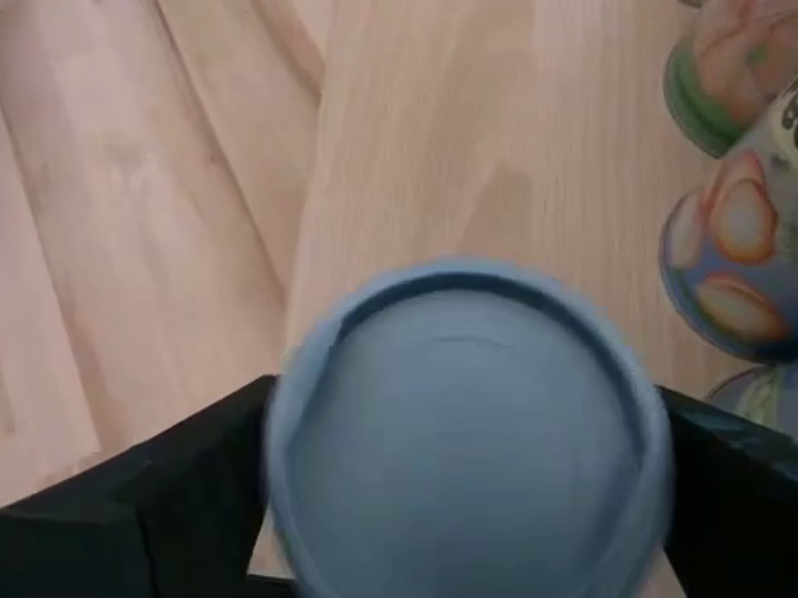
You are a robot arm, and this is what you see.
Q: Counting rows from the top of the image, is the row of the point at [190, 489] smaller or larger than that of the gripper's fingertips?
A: larger
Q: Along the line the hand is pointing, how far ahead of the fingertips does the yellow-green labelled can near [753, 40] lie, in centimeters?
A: roughly 7.6 cm
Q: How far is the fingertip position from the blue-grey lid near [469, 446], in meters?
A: roughly 0.018 m
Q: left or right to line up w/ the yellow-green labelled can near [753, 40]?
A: right
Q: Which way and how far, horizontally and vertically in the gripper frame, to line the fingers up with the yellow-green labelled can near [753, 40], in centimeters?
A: 9.0 cm to the right / 7.3 cm up
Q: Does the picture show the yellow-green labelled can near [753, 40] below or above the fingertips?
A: above
